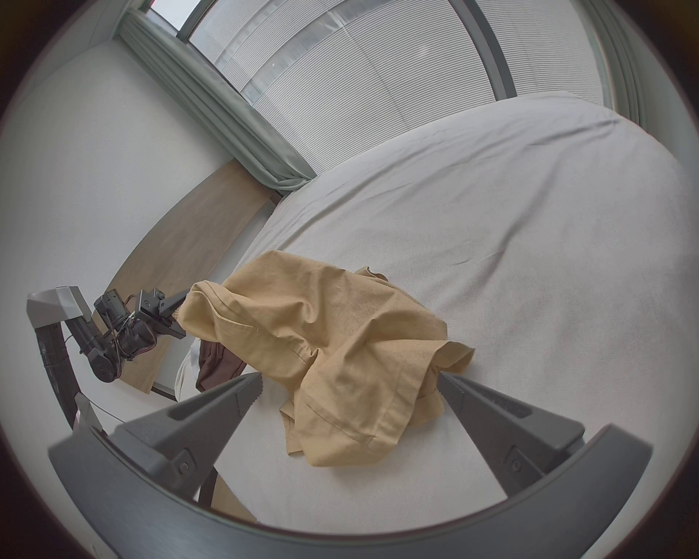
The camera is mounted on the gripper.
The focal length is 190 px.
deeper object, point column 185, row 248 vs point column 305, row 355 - Point column 185, row 248
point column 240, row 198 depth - 106.5 centimetres
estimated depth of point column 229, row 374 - 38.0 centimetres
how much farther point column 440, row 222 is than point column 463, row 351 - 16.6 centimetres
